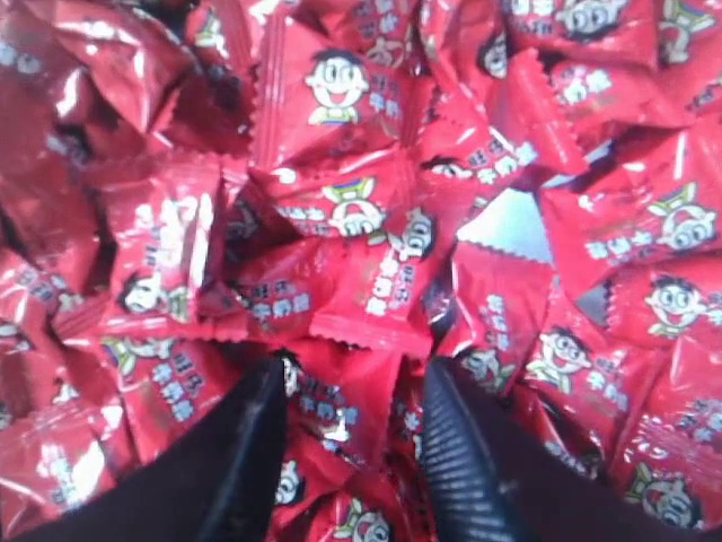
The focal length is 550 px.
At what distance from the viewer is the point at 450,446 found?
9.4 centimetres

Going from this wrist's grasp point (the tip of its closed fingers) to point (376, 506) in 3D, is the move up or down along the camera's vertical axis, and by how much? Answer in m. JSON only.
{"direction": "down", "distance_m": 0.030}

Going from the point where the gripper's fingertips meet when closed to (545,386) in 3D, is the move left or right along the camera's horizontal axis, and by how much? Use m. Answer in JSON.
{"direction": "right", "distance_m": 0.044}

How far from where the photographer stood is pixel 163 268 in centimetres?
10.8

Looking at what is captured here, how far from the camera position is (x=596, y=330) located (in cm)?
13.7

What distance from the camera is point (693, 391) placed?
132 millimetres

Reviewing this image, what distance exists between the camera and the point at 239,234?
0.422 feet

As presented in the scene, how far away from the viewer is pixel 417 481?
5.34 inches

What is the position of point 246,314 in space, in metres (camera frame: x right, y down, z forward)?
(-0.025, 0.015, 0.121)

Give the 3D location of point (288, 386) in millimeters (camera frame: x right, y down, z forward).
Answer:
(-16, 32, 129)

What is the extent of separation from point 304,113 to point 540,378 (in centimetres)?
8.1

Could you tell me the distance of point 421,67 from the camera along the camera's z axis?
0.12 metres

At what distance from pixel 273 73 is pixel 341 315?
0.06 metres

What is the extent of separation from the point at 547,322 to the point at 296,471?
0.228 ft

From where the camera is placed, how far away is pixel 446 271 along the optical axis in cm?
13.1

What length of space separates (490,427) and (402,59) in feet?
0.26

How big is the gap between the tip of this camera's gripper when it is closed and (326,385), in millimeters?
10

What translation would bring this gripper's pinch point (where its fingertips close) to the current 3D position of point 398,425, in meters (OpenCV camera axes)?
(0.010, 0.011, 0.013)

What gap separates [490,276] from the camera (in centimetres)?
13.4

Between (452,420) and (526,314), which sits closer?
(452,420)

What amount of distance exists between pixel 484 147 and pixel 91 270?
0.284 feet

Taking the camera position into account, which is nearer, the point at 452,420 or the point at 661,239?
the point at 452,420

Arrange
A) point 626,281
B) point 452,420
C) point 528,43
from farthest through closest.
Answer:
point 626,281, point 528,43, point 452,420

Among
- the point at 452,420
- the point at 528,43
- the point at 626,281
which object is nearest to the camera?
the point at 452,420

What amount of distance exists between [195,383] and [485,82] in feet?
0.29

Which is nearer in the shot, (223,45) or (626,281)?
(223,45)

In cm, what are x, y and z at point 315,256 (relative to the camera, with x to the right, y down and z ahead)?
(-1.0, 0.2, 12.7)
